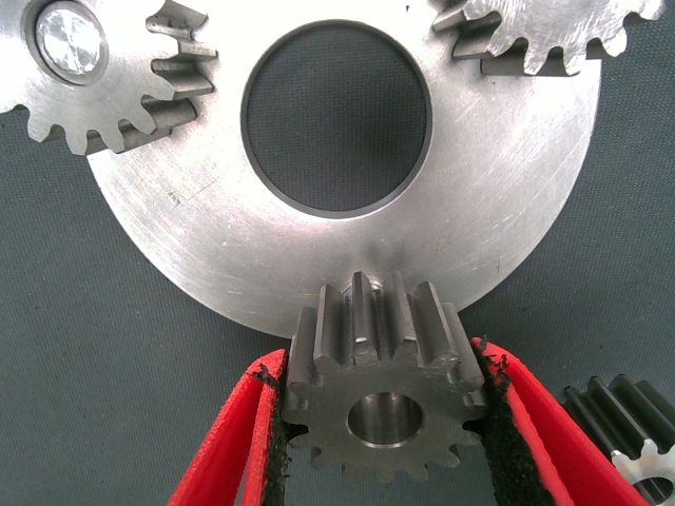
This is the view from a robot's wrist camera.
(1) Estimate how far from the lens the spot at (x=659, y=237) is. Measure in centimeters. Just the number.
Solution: 13.0
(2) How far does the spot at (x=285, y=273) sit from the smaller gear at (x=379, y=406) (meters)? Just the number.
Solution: 0.051
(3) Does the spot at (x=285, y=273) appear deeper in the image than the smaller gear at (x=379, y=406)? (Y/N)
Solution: Y.
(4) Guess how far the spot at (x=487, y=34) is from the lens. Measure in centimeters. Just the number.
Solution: 7.6
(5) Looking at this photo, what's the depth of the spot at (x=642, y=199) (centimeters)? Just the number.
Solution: 12.5
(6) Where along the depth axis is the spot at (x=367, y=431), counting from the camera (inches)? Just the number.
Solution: 3.3
